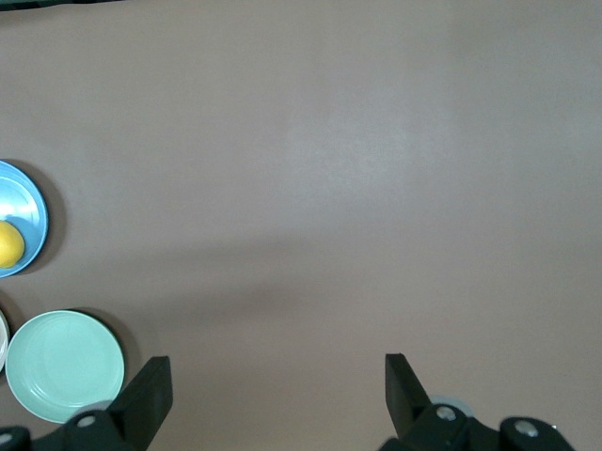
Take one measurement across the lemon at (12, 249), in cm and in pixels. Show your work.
Actual span ≈ 6.6 cm
Endpoints: (12, 225), (12, 266)
Apparent span = 266 - 225 = 41 px
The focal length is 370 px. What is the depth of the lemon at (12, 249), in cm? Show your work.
Distance from the camera = focal length · actual span / apparent span = 370 · 6.6 / 41 = 59.6 cm
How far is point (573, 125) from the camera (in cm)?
59.4
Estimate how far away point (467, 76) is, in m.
0.587
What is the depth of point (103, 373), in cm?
63.5
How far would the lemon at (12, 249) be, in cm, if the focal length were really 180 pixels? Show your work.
Distance from the camera = focal length · actual span / apparent span = 180 · 6.6 / 41 = 29.0 cm
